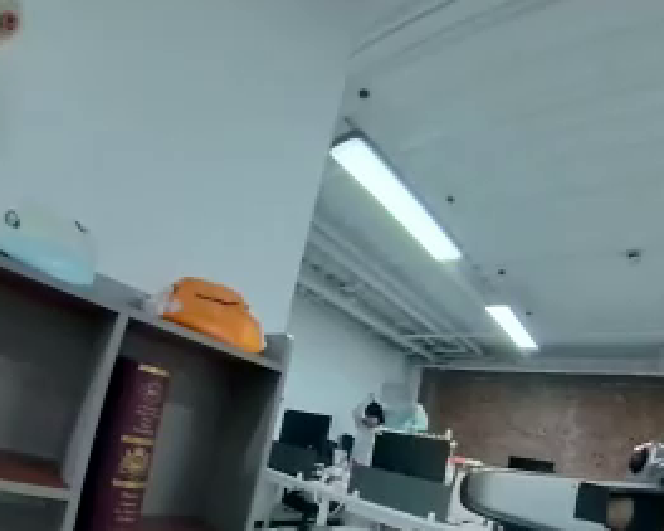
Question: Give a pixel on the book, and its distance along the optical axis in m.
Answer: (129, 459), 0.3 metres

